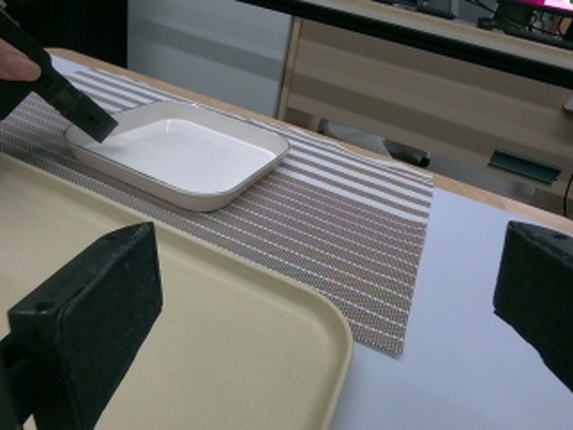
Checking: how far is the spot at pixel (x=486, y=33) from my camera right now?
=> 1080 mm.
How much is the distance from the spot at pixel (x=226, y=83) to the spot at pixel (x=486, y=33)?
=> 919 mm.
Tell me which of the spot at pixel (x=468, y=348) and the spot at pixel (x=513, y=206) sits nearer to the lens.
=> The spot at pixel (x=468, y=348).
